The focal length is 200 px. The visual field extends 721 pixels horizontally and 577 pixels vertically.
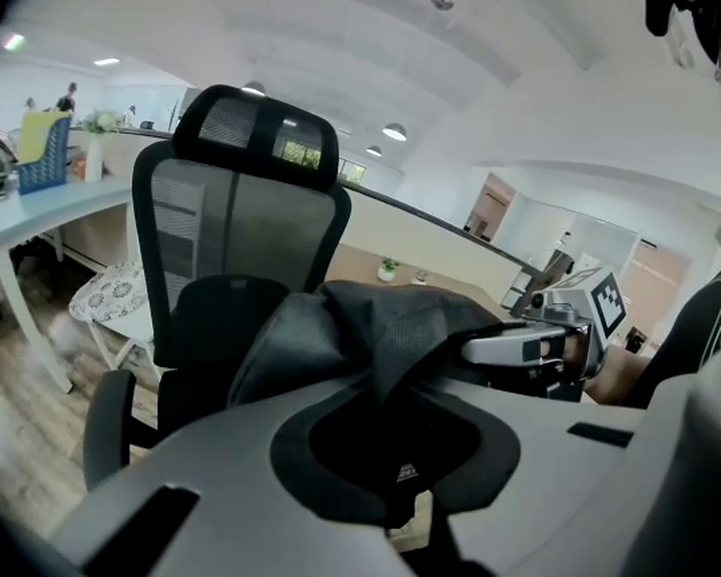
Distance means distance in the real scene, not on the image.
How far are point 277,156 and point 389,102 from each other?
4.78 meters

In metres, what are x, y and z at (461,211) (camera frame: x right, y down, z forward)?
(1.952, -1.496, 3.452)

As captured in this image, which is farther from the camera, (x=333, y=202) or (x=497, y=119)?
(x=497, y=119)

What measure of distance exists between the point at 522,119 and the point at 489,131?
664 mm

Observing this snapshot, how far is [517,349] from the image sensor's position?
0.14 meters

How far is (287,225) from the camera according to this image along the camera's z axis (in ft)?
1.65

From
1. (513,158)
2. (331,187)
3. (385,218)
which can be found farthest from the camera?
(513,158)

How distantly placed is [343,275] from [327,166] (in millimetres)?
357

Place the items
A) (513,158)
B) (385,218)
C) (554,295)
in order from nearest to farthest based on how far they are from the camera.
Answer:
1. (554,295)
2. (385,218)
3. (513,158)

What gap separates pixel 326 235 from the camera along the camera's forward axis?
559mm

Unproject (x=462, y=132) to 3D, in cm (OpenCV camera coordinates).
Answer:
(190.1, -298.2, 290.9)

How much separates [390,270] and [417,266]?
407 millimetres

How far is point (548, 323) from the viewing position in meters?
0.15

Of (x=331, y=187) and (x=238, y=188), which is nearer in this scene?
(x=238, y=188)

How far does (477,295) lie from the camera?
1.03 m

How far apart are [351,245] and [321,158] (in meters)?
0.59

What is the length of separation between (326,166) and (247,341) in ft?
1.70

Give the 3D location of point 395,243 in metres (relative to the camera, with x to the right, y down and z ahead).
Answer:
(0.181, -0.232, 1.010)

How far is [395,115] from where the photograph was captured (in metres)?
3.65

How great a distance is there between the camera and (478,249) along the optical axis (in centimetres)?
105.8

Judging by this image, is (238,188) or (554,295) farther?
(238,188)

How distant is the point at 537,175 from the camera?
2528 millimetres

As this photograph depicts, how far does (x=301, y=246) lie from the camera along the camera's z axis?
54.2cm
